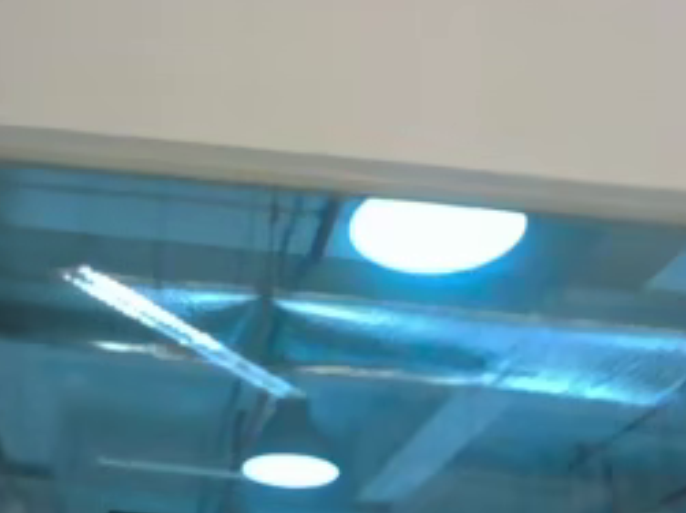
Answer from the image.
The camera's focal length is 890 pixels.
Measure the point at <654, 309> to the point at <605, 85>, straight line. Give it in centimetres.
It comes to 32.6 cm.
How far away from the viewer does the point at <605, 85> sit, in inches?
It's 53.3 in away.
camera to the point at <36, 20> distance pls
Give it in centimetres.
Estimated at 122.4 cm.
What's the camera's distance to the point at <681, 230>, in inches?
Roughly 52.9 in.
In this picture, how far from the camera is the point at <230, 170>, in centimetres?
Maybe 122.3 cm.
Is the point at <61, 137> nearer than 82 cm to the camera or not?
No.
